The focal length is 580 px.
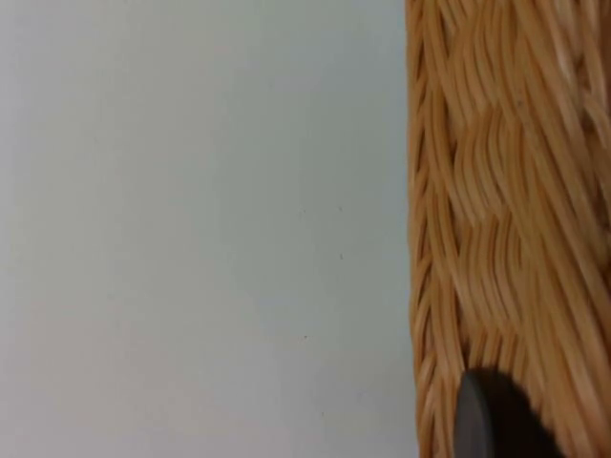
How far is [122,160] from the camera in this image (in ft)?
0.722

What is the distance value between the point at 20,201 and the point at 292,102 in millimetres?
110

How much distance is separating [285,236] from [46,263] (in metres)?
0.087

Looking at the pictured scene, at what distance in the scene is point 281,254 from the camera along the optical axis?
23.3cm

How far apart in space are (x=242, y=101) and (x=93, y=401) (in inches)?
4.97

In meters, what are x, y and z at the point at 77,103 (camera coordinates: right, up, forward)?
(-0.085, 0.050, 0.216)

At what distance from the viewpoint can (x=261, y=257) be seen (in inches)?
9.14

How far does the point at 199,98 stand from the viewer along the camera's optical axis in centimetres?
23.5

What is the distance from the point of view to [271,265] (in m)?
0.232

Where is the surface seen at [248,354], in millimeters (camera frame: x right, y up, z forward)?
(-23, -44, 226)

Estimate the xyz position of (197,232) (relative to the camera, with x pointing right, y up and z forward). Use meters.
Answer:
(-0.044, 0.003, 0.227)

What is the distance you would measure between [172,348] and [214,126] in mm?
88

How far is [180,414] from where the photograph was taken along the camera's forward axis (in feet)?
0.707

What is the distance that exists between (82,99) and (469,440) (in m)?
0.180

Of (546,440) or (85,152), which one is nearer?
(546,440)

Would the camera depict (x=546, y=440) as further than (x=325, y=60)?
No

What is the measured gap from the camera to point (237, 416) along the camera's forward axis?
22.1 cm

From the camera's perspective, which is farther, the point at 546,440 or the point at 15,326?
the point at 15,326

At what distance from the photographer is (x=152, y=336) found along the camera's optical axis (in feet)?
0.705

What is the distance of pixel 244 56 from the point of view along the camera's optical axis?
0.241 meters

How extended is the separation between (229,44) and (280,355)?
12.7 centimetres
